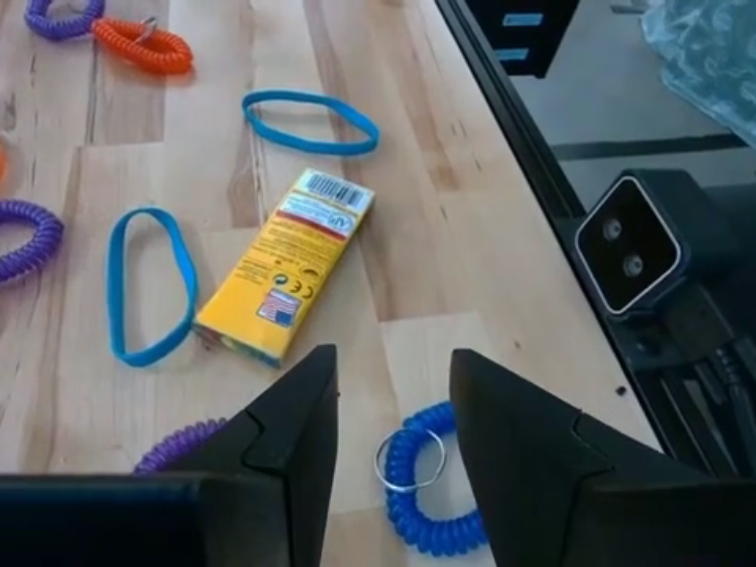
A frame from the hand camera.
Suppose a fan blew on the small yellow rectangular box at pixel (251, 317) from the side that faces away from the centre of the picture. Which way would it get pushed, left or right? right
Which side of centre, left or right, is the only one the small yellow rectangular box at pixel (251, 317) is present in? left
